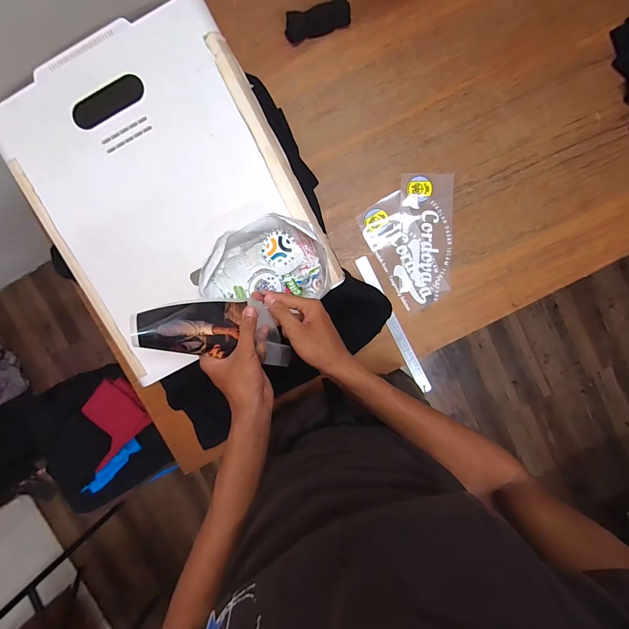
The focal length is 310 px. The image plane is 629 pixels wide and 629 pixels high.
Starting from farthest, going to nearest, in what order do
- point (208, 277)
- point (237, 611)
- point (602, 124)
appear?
point (602, 124) > point (208, 277) > point (237, 611)

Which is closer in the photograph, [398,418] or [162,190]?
[398,418]

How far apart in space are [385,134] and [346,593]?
2.382ft

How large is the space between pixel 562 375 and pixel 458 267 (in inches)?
50.18

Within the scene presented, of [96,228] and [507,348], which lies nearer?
[96,228]

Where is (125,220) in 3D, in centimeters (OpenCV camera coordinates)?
(-31.4, -15.6, 51.8)

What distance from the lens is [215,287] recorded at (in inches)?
19.87

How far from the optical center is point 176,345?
0.371m

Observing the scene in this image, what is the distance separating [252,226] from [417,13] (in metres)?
0.584

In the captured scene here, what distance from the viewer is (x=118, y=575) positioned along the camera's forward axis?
1589 mm

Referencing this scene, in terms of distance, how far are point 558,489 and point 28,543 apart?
2.532 m

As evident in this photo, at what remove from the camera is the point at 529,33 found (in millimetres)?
630

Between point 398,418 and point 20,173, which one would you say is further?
point 20,173

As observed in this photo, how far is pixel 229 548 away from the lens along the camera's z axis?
34.9cm

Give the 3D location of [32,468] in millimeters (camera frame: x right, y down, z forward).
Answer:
(-1439, 784, 1597)

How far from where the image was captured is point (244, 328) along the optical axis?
0.401 metres

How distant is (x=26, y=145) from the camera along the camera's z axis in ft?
1.647

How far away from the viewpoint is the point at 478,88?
0.643 m

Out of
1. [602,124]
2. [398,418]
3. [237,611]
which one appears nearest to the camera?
[237,611]

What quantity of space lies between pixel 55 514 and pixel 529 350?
2.438 metres

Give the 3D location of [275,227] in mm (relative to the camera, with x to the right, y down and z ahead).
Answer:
(-61, -135, 486)

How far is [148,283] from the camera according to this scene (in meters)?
0.532

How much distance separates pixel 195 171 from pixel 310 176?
9.45 inches
